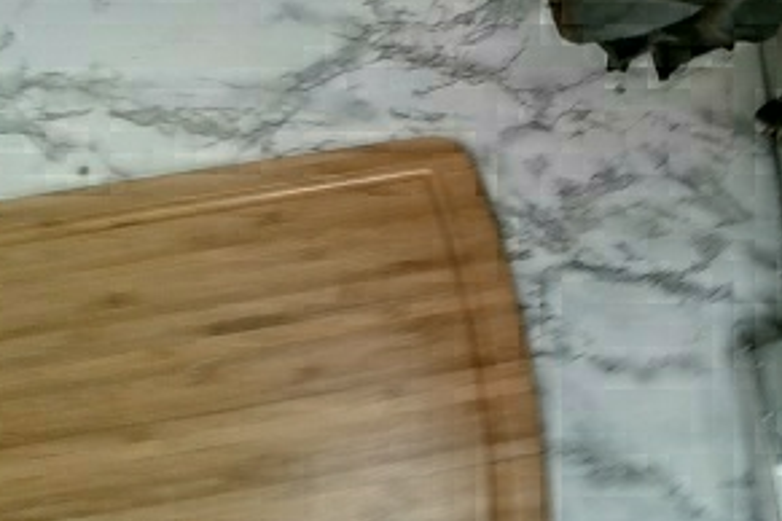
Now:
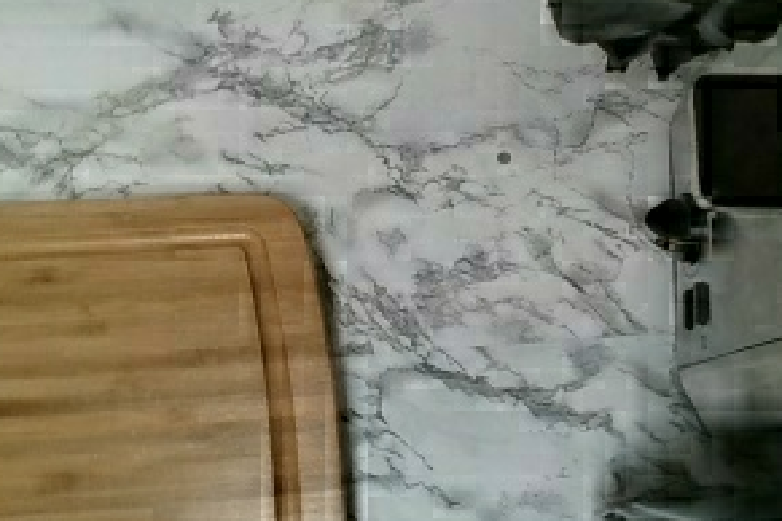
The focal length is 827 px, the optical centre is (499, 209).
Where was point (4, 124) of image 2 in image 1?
[210, 106]
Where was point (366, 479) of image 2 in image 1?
[540, 355]
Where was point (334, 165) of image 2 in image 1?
[480, 110]
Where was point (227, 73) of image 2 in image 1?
[385, 46]
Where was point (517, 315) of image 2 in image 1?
[646, 216]
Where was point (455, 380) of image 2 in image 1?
[602, 272]
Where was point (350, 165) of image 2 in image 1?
[495, 109]
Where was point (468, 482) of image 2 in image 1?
[621, 350]
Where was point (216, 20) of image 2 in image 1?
[369, 3]
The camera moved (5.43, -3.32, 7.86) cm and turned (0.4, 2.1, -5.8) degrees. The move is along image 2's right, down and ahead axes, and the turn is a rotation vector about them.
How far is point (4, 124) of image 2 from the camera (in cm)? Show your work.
Same point in image 1: (210, 106)
Lens distortion: small
Corrected for the turn = (210, 106) rotated by (-0.4, -2.1, 5.8) degrees = (188, 80)
Shift in x = 188 − 4 = 184 px
Pixels from centre = 188 − 499 = -311 px
Depth = (focal length × move right − pixels from centre × move ahead) ÷ shift = (827 × 5.43 − (-311) × 7.86) ÷ 184 = (4490.61 − (-2444.46)) ÷ 184 = 6935.07 ÷ 184 = 37.7 cm
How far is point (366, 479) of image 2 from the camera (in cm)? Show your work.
Same point in image 1: (540, 355)
Lens distortion: small
Corrected for the turn = (540, 355) rotated by (-0.4, -2.1, 5.8) degrees = (494, 363)
Shift in x = 494 − 366 = 128 px
Pixels from centre = 494 − 499 = -5 px
Depth = (focal length × move right − pixels from centre × move ahead) ÷ shift = (827 × 5.43 − (-5) × 7.86) ÷ 128 = (4490.61 − (-39.3)) ÷ 128 = 4529.91 ÷ 128 = 35.4 cm
